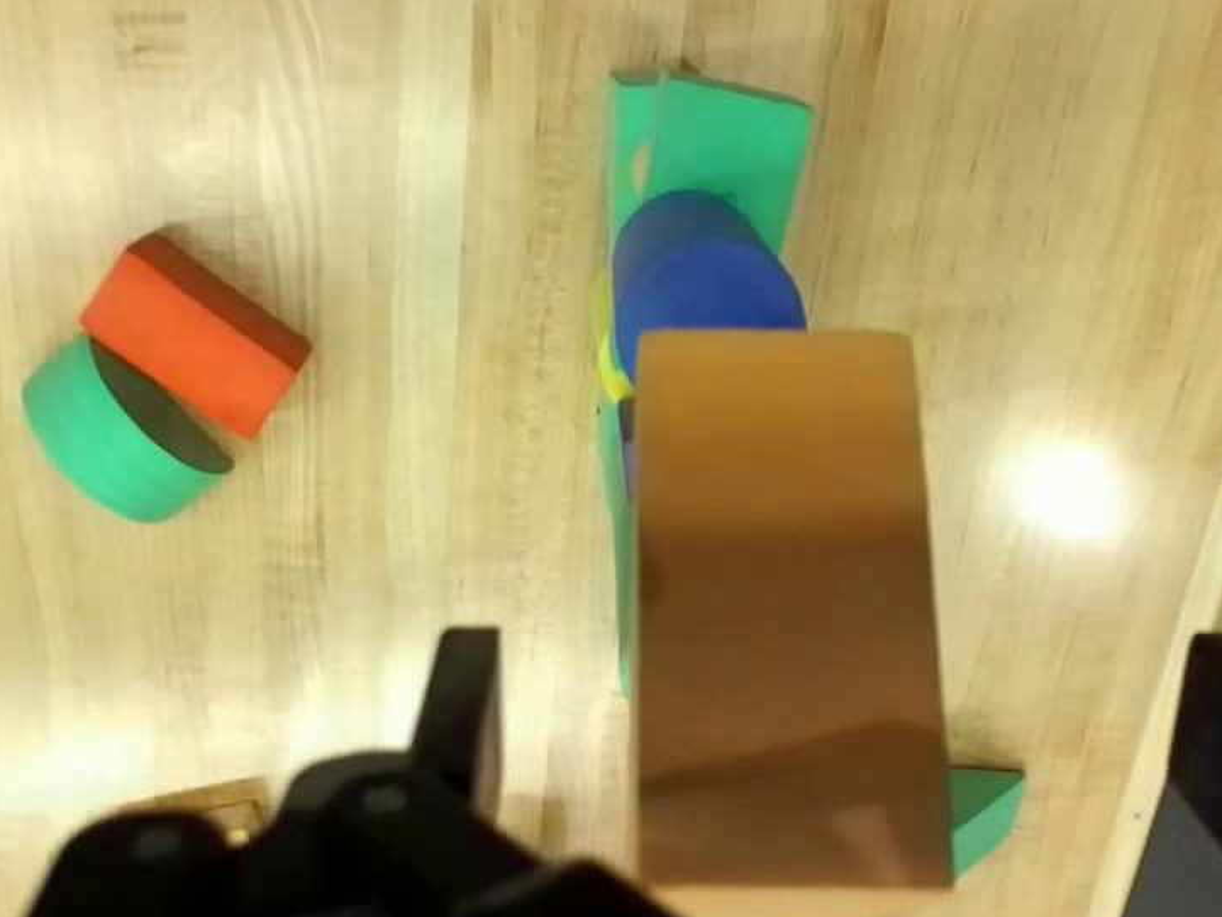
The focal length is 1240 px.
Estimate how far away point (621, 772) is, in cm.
61.0
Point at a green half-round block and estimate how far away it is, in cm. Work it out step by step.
Pixel: (129, 448)
Endpoints: (44, 362), (185, 504)
Span in pixels = √((185 - 44)² + (504 - 362)²) = 200 px
Real span ≈ 7.5 cm
Depth = focal length · real span / span in pixels = 1240 · 7.5 / 200 = 46.5 cm
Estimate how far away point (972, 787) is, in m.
0.614
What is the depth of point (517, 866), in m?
0.102
